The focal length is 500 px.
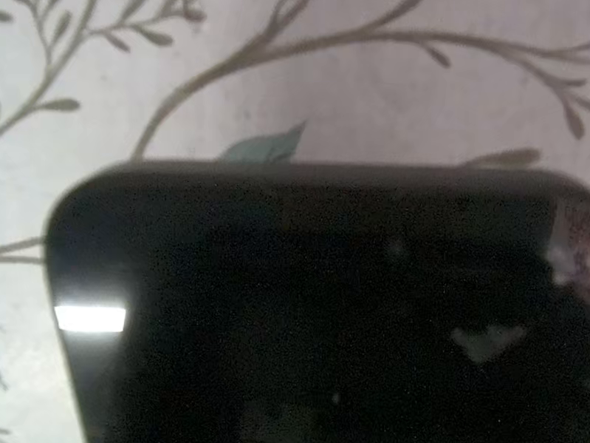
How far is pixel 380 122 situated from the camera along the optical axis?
0.092m

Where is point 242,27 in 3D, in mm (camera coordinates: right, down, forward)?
(-9, -31, 90)

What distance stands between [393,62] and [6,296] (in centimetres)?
9.1

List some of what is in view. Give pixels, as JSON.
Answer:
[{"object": "glossy black slab phone", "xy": [340, 322]}]

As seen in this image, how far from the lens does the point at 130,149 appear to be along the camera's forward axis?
9.8 cm

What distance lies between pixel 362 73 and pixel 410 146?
15mm

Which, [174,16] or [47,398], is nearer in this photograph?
[174,16]

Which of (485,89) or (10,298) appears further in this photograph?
(10,298)

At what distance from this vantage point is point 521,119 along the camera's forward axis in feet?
0.292

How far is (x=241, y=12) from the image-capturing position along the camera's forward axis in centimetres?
8.9

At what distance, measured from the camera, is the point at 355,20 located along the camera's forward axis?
0.287 ft

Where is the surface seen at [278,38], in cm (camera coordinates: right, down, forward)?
(-0.2, -3.0, 9.0)

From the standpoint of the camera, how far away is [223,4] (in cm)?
8.9

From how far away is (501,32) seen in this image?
8.6cm

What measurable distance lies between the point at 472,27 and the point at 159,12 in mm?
54

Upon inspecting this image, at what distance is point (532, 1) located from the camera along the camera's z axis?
8.4cm
